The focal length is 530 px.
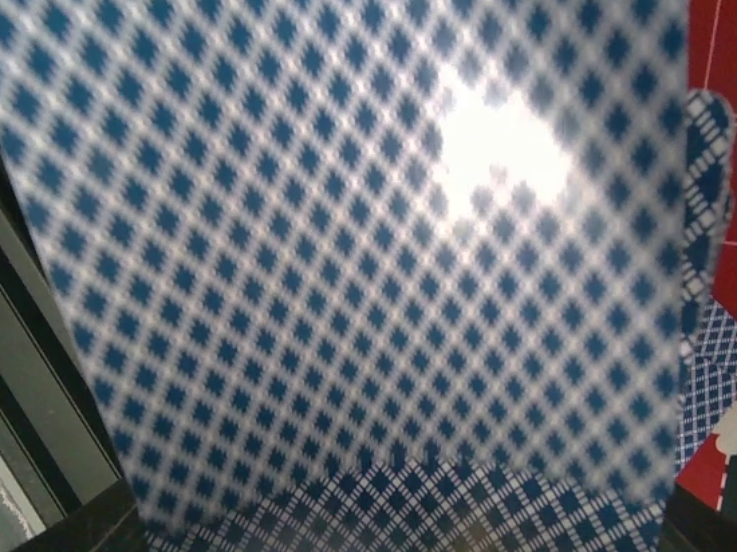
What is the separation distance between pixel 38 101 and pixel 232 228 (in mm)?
22

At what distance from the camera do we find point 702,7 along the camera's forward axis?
0.147 m

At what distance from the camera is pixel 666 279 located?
5.2 centimetres

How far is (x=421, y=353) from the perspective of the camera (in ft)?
0.193

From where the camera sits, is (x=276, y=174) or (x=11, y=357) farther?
(x=11, y=357)

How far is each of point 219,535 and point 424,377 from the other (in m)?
0.031

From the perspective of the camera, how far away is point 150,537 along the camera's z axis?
0.062 meters

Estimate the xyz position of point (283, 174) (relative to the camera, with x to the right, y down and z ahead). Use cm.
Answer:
(-0.9, -1.0, 5.4)

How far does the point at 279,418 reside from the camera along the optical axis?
0.200 feet

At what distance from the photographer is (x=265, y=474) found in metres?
0.062

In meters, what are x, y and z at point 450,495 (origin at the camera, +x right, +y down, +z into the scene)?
(0.010, 0.026, 0.063)

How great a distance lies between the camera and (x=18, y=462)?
0.677ft

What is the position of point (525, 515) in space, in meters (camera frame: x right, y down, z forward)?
(0.019, 0.028, 0.062)

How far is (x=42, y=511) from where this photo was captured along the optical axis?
0.207 m

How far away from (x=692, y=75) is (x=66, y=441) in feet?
0.818

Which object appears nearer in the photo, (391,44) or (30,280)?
(391,44)

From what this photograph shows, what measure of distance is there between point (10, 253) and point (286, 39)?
0.196m

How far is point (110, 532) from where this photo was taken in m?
0.058

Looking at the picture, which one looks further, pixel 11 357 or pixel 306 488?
pixel 11 357
